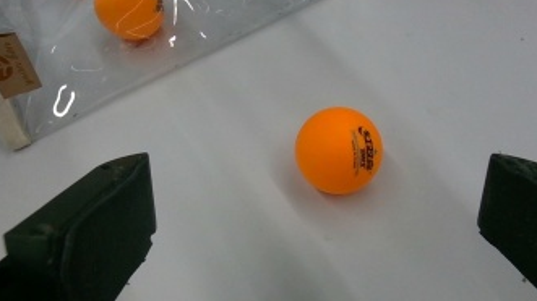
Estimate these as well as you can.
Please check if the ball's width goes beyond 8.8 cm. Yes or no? no
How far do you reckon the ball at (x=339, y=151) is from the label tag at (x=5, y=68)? Looks like 16.5 cm.
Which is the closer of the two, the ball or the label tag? The ball sits closer.
